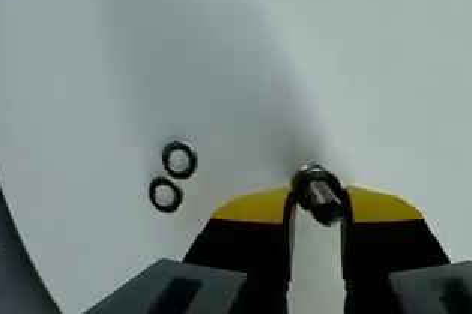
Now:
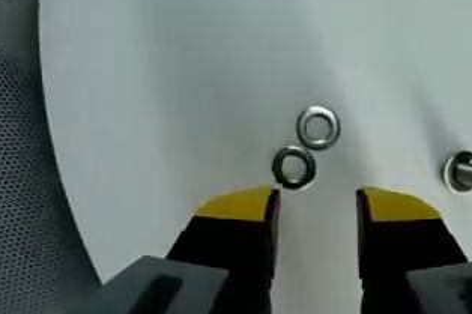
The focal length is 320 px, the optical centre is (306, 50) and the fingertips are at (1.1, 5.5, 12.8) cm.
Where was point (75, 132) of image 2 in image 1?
[22, 166]
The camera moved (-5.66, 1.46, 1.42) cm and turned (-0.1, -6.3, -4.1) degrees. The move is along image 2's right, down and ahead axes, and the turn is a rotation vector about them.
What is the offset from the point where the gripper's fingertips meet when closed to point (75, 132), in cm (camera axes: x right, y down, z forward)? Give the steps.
Match in image 1: (22, 166)
Lens distortion: too large to triangulate
Estimated depth ≈ 13.5 cm
Right of the camera ≈ -12.4 cm
Down from the camera ≈ 4.4 cm
From the fingertips = (right, down, depth) - fingertips = (-12.4, 4.4, 13.5) - (1.1, 5.5, 12.8) = (-13.5, -1.1, 0.7) cm
If I closed now, would that point be between the fingertips? no
